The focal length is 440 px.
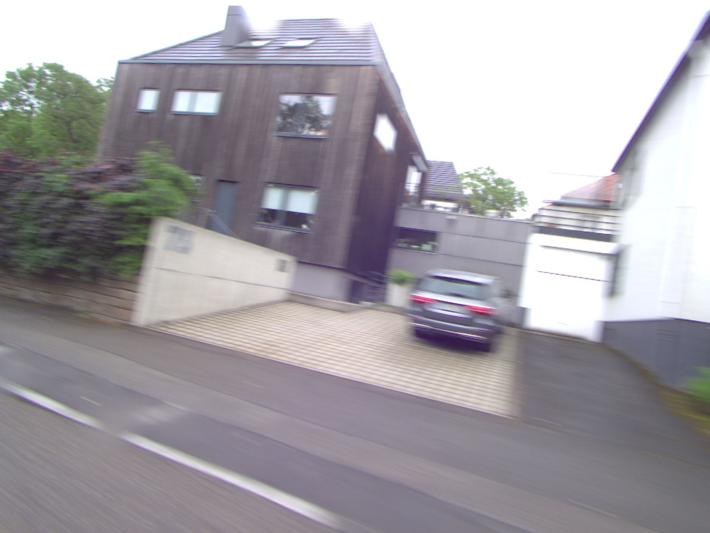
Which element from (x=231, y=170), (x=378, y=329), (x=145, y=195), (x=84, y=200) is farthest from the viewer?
(x=231, y=170)

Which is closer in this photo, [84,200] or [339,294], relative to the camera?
[84,200]

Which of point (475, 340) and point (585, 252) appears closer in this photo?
point (475, 340)

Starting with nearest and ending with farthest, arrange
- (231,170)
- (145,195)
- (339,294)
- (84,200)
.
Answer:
(145,195) < (84,200) < (339,294) < (231,170)

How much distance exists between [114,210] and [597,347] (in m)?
12.2

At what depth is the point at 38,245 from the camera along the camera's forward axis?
326 inches

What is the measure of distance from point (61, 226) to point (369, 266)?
29.8 feet

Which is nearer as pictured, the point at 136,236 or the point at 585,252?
the point at 136,236

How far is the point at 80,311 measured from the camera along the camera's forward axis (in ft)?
26.5

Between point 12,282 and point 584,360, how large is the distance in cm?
1168

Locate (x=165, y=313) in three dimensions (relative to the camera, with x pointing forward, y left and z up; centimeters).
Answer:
(786, 332, -80)

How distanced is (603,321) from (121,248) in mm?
14213

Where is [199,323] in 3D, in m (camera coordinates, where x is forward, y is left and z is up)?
(8.34, 2.90, -1.03)

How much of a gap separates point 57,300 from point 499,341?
28.1 ft

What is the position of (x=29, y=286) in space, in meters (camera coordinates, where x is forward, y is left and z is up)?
(8.59, 6.16, -0.37)

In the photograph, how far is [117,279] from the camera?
25.9 ft

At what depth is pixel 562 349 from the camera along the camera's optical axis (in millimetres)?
10332

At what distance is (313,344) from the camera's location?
777 centimetres

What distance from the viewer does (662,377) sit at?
803 cm

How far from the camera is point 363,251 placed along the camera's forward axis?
14.3 meters

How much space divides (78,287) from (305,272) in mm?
6192

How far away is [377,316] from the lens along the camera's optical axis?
1128 cm

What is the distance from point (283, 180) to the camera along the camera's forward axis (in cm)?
1373
